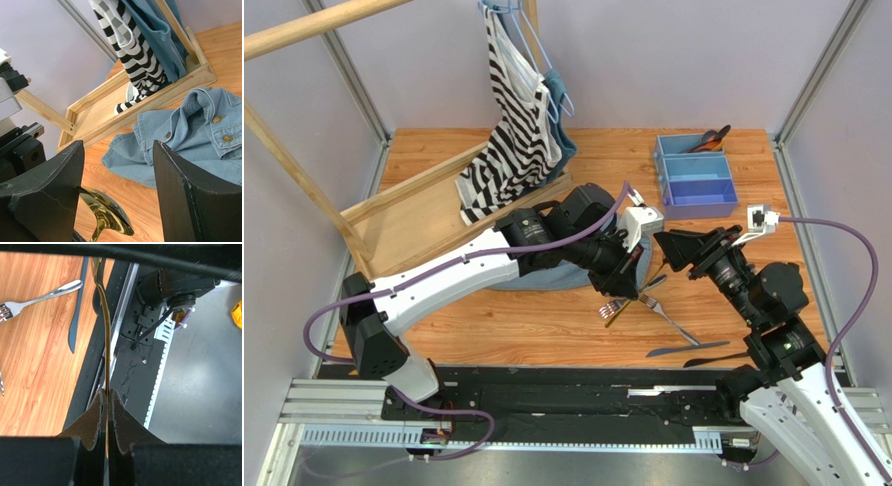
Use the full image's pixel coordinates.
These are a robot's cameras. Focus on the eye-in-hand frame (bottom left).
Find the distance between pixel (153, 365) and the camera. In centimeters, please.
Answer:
45.5 cm
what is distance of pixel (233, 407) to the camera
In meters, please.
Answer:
0.580 m
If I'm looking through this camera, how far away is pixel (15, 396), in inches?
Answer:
13.3 in
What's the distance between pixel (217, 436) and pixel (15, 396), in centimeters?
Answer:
46.7 cm
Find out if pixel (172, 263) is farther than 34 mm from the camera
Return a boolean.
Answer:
True
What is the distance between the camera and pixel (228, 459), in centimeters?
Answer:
3.3 cm
